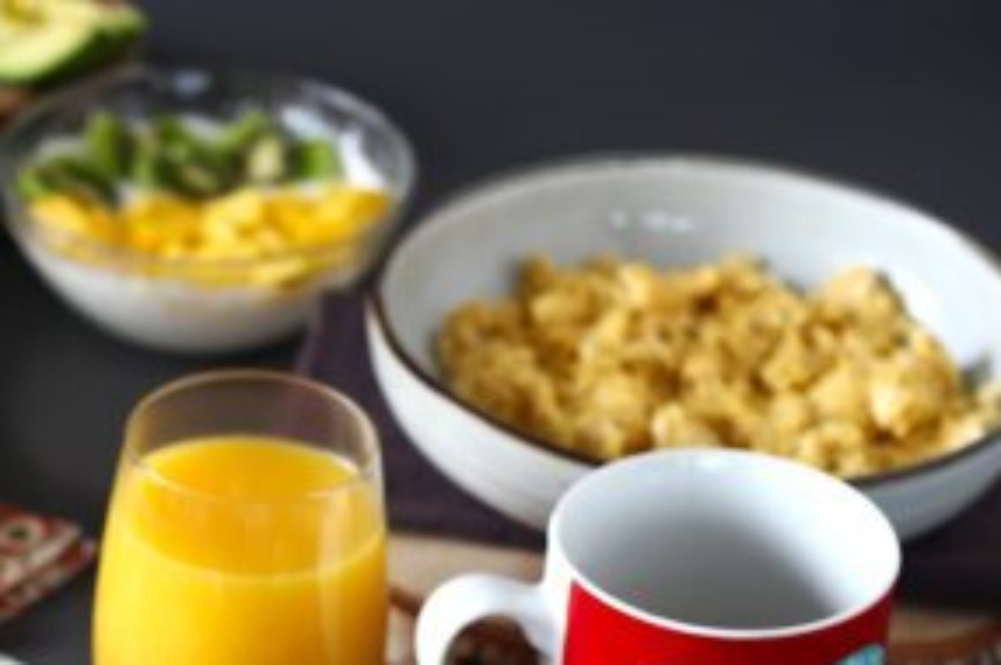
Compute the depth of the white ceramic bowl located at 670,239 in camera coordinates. The estimated depth of the white ceramic bowl located at 670,239 from the camera is 4.6ft.
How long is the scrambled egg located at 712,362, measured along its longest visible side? From one end to the other, the scrambled egg located at 712,362 is roughly 0.6ft.
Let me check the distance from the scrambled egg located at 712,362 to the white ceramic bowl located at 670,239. The estimated distance from the white ceramic bowl located at 670,239 to the scrambled egg located at 712,362 is 0.3ft.
